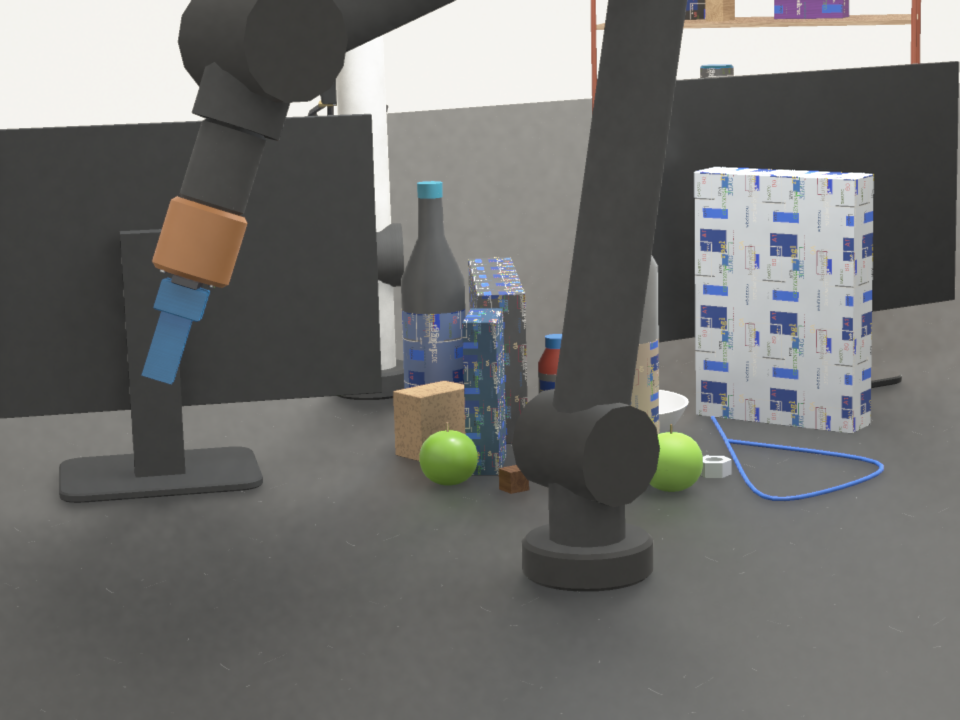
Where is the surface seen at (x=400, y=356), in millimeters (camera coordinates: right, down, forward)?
(-114, -5, 2937)

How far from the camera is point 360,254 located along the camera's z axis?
2284 mm

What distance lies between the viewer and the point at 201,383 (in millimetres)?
2277

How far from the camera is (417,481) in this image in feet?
7.369

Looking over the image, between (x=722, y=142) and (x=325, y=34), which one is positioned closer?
(x=325, y=34)

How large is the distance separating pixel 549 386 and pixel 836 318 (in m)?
0.354

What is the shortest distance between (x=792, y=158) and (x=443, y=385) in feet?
1.916

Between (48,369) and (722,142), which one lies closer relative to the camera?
(48,369)

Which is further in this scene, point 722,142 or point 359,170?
point 722,142

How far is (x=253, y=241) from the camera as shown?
2.258 metres

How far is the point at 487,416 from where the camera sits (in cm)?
224.8

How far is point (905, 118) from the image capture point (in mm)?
2709

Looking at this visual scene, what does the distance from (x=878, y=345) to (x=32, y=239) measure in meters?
1.275

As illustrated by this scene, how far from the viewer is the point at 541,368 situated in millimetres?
2488

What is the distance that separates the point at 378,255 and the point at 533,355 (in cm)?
37.6

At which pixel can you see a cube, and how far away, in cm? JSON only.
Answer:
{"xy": [512, 480], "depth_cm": 218.3}

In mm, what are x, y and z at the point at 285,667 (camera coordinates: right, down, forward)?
(-159, 251, 1673)

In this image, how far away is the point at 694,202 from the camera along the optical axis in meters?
2.556
